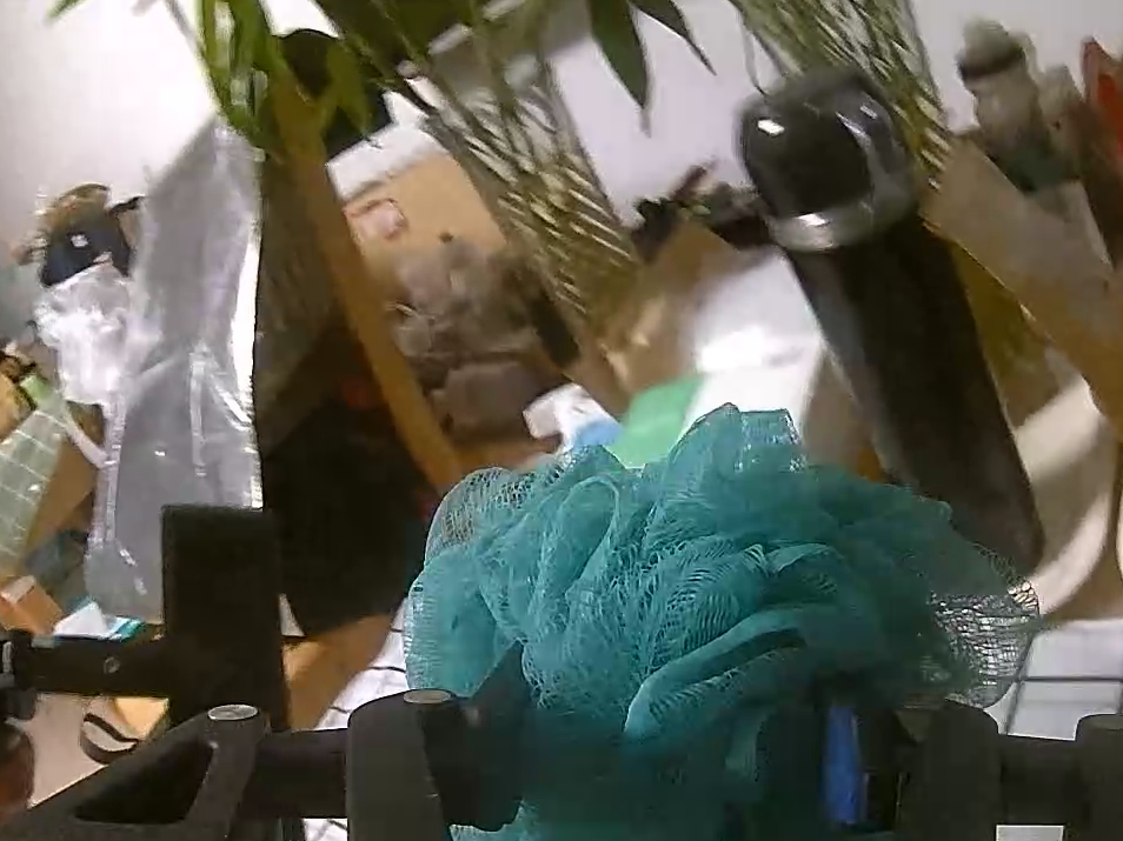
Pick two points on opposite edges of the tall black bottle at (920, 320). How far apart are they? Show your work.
Physical span ~ 5.8 cm
Opposite edges: (834, 356), (967, 302)
Span in pixels = sqrt((967 - 834)**2 + (356 - 302)**2) = 144 px
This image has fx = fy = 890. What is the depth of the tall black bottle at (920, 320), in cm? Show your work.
Distance = focal length * physical span / span in pixels = 890 * 5.8 / 144 = 35.8 cm
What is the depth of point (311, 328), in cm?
79.0
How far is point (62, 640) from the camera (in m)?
0.222
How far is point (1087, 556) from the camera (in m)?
0.359
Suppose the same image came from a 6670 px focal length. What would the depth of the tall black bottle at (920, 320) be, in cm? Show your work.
Distance = focal length * physical span / span in pixels = 6670 * 5.8 / 144 = 268.7 cm
